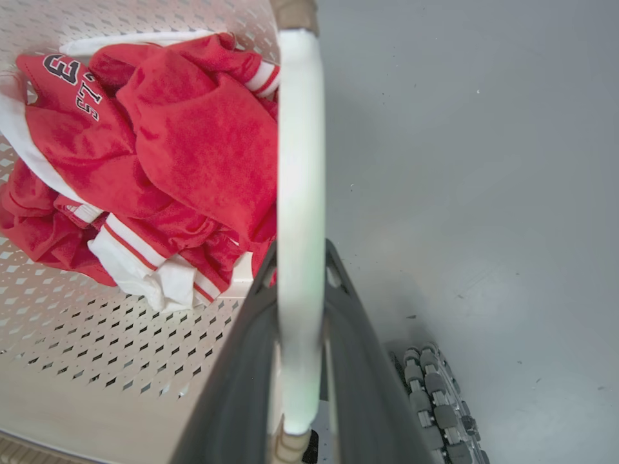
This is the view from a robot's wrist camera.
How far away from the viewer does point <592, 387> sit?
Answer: 483 mm
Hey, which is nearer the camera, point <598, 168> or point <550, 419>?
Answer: point <598, 168>
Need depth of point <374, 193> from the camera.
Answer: 456 mm
